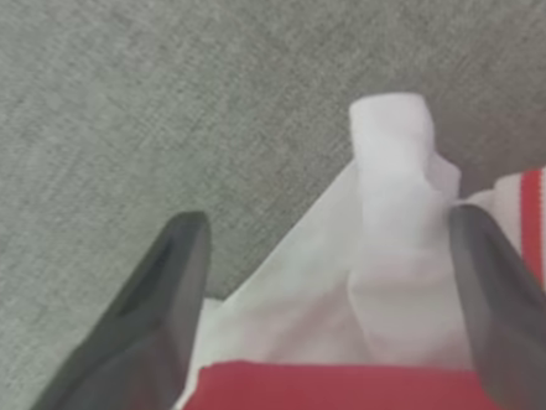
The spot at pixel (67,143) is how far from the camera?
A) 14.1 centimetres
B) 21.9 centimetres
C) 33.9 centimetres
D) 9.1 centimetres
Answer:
A) 14.1 centimetres
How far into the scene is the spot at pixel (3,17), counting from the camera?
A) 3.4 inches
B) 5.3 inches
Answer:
B) 5.3 inches
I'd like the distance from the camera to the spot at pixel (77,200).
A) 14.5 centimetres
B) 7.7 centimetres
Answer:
A) 14.5 centimetres
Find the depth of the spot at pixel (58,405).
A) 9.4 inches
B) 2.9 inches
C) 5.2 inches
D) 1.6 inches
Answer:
B) 2.9 inches
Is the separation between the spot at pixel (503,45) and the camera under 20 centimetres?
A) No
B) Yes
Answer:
B) Yes
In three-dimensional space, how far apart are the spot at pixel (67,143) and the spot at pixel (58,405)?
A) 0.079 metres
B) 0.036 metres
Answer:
A) 0.079 metres
